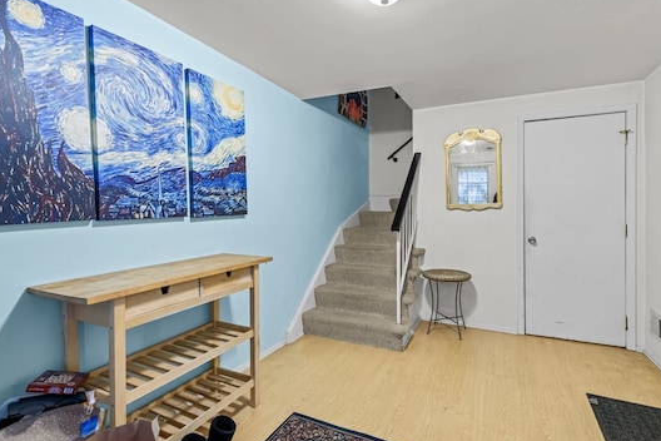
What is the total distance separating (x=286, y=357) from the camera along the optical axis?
8.83 ft

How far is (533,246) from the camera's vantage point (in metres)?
2.92

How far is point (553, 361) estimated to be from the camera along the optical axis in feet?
8.10

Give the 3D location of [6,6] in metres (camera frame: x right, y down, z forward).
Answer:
(-1.21, -0.81, 1.31)

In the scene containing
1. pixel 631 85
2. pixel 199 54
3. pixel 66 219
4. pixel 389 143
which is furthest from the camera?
pixel 389 143

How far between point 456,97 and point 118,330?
3.04m

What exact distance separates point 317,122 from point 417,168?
1.13m

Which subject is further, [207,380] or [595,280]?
[595,280]

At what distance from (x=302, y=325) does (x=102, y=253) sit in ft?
6.19

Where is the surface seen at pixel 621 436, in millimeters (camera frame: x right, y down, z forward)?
(1523, 1124, 1629)

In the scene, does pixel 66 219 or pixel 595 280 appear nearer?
pixel 66 219

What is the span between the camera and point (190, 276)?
156cm

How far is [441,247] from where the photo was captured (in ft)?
11.0

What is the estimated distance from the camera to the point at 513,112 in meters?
2.95

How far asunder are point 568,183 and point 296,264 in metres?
2.55

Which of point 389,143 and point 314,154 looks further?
point 389,143

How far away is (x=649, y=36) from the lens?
1809 millimetres

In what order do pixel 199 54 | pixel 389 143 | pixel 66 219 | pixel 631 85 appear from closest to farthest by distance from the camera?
pixel 66 219
pixel 199 54
pixel 631 85
pixel 389 143

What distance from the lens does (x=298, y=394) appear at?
2.17 metres

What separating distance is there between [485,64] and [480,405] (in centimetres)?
228

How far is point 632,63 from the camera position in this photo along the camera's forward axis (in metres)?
2.16

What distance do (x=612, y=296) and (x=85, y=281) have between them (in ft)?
12.0

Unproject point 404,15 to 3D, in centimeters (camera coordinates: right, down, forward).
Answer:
(40, -109, 168)
